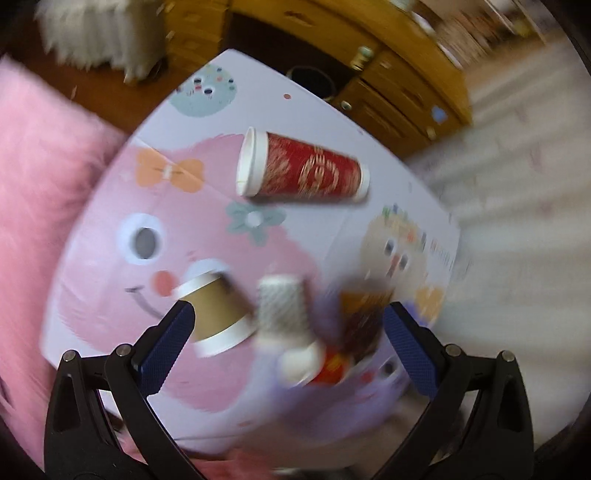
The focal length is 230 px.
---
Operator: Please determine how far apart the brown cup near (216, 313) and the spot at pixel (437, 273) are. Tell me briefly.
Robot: Around 42.7 cm, point to point.
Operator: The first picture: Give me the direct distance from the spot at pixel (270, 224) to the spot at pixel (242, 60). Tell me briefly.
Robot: 30.9 cm
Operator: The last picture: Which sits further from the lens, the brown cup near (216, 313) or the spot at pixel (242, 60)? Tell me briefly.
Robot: It's the spot at pixel (242, 60).
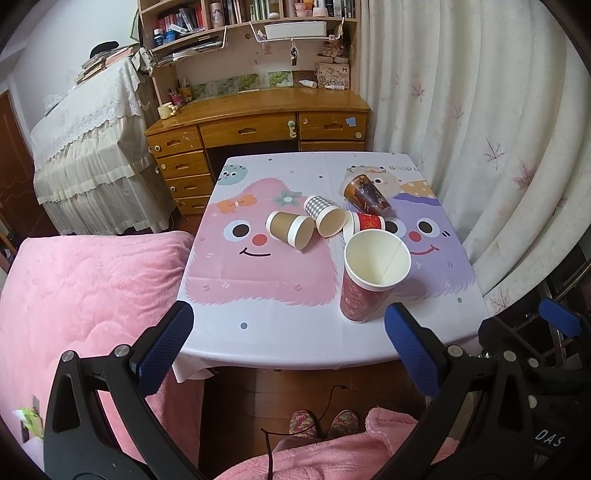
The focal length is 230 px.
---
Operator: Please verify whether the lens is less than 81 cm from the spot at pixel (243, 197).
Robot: Yes.
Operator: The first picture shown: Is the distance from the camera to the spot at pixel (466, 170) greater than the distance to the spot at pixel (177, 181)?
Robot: Yes.
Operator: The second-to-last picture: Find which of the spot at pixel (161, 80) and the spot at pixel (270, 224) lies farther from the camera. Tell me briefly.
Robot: The spot at pixel (161, 80), by depth.
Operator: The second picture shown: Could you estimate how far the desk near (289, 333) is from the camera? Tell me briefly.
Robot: I'd estimate 37.8 cm.
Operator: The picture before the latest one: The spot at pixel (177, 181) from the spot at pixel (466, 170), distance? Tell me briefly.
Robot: About 69.2 cm, straight-line.
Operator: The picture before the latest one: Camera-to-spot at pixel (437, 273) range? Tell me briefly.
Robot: About 40.0 cm.
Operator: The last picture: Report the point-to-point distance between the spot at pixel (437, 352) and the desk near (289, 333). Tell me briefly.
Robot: It comes to 34.4 cm.
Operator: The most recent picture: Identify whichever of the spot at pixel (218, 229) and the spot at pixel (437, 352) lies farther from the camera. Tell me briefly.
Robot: The spot at pixel (218, 229).
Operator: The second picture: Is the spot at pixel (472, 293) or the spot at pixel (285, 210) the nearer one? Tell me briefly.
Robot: The spot at pixel (472, 293) is closer to the camera.
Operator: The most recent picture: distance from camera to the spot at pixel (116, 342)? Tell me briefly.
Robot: Estimated at 47.1 cm.
